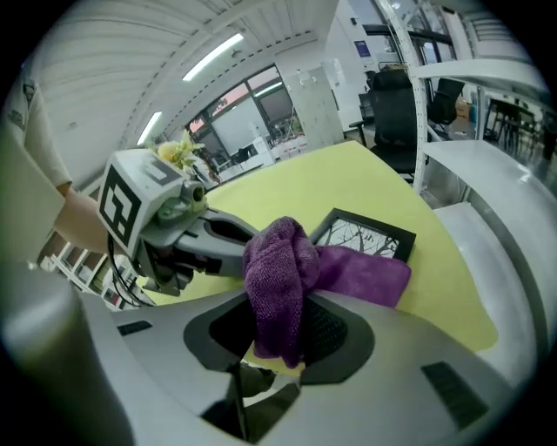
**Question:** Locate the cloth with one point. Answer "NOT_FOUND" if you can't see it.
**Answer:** column 278, row 270

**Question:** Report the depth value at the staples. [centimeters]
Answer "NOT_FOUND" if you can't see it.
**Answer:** NOT_FOUND

